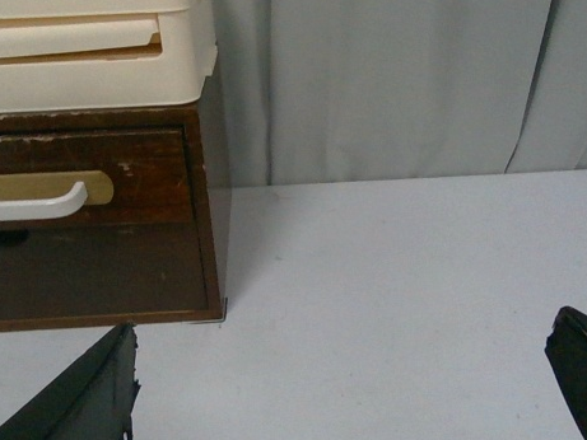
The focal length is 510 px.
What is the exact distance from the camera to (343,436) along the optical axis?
0.381m

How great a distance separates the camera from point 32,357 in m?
0.444

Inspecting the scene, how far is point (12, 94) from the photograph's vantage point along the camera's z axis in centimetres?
34.9

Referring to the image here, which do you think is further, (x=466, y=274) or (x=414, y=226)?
(x=414, y=226)

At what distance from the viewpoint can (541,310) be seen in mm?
498

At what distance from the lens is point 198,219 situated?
413mm

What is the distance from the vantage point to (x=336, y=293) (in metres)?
0.520

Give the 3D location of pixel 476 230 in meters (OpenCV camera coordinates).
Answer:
(0.220, 0.013, 0.615)

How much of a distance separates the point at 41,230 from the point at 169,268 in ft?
0.358

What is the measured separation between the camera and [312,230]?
2.032 ft

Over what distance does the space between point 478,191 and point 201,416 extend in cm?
47.9

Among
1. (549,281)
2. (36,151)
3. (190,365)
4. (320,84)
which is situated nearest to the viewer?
(36,151)

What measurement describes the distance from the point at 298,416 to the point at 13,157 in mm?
293

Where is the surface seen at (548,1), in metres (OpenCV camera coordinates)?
(0.289, -0.248, 0.574)

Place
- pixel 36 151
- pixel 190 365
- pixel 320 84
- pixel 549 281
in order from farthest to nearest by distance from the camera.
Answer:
pixel 320 84 → pixel 549 281 → pixel 190 365 → pixel 36 151

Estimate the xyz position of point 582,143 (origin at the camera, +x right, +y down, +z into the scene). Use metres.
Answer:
(0.395, -0.106, 0.696)

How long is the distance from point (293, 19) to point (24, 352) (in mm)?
438

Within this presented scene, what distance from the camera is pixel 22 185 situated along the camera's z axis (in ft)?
1.241

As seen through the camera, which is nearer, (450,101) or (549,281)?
(549,281)

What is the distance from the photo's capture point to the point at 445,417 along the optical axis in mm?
395

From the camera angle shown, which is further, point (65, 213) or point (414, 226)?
point (414, 226)

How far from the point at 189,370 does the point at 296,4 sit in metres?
0.399

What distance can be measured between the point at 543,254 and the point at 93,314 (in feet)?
1.573
